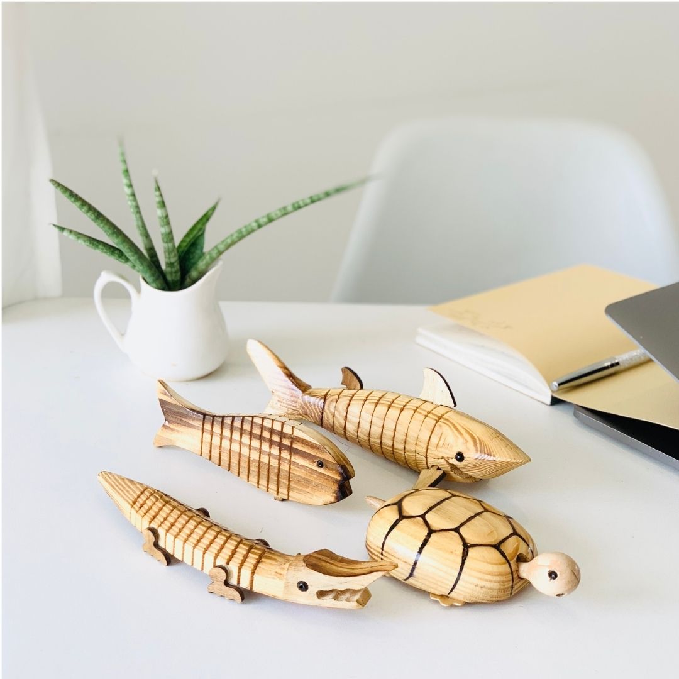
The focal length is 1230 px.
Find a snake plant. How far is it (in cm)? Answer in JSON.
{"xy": [175, 255], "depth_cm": 97.5}
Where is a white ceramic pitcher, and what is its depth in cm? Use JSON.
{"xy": [170, 327], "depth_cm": 97.7}
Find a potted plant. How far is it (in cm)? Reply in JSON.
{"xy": [171, 288], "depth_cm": 99.3}
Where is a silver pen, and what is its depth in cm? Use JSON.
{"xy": [601, 369], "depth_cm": 98.1}
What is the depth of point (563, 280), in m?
1.16
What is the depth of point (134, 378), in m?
1.00
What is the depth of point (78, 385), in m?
0.99
